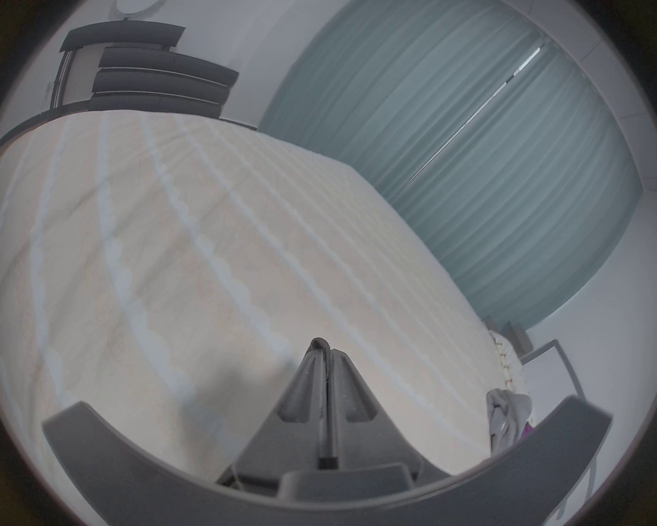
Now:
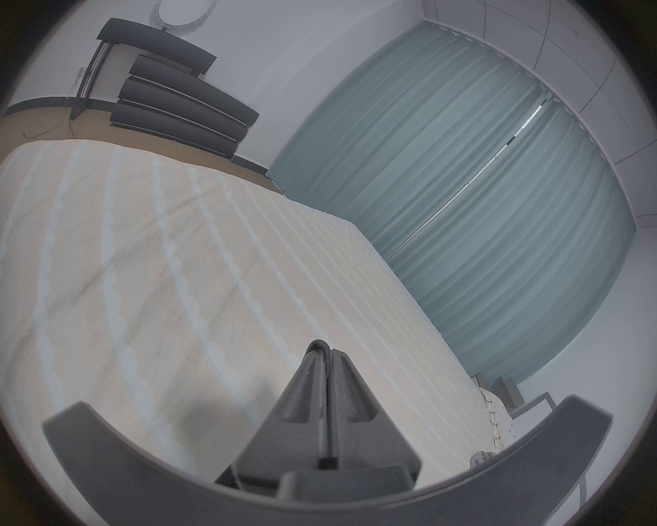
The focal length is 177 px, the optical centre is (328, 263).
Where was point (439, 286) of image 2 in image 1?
[446, 225]
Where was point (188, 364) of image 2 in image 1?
[176, 250]
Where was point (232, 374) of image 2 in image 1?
[223, 260]
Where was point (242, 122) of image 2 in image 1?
[223, 84]
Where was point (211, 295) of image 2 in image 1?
[203, 198]
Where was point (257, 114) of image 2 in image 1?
[236, 73]
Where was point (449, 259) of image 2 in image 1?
[454, 197]
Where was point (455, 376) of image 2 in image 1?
[467, 311]
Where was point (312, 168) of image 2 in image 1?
[303, 118]
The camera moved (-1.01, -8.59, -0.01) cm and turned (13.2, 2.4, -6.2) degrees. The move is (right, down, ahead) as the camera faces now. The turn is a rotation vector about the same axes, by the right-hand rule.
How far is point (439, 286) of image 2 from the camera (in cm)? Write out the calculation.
In image 1: (446, 225)
Lens distortion: too large to triangulate
Estimated depth ~ 118.0 cm
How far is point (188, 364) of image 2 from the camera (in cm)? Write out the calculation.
In image 1: (176, 250)
Lens distortion: too large to triangulate
Estimated depth ~ 11.7 cm
